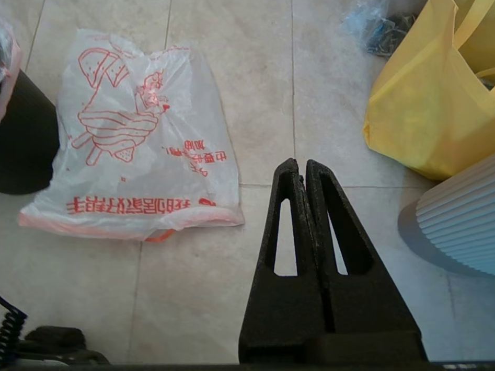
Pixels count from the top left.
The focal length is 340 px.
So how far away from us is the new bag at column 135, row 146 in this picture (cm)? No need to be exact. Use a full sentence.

The camera is separated from the new bag at column 135, row 146 by 61 centimetres.

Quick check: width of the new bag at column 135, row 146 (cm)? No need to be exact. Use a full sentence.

The estimated width of the new bag at column 135, row 146 is 32 centimetres.

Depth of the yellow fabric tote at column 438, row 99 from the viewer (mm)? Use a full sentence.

The yellow fabric tote at column 438, row 99 is at a depth of 540 millimetres.

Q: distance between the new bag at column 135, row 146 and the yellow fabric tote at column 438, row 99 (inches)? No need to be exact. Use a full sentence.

The distance of the new bag at column 135, row 146 from the yellow fabric tote at column 438, row 99 is about 21 inches.

